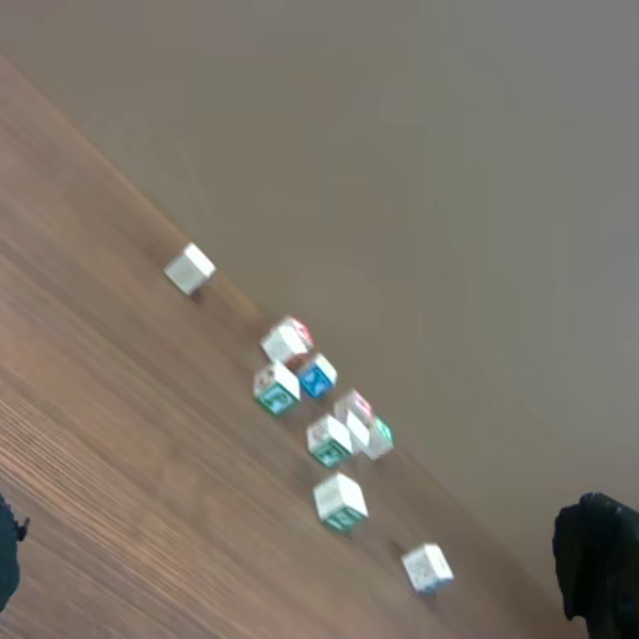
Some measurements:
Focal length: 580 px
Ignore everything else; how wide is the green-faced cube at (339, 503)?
Approx. 1.6 in
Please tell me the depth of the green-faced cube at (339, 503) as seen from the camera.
Approx. 18.4 in
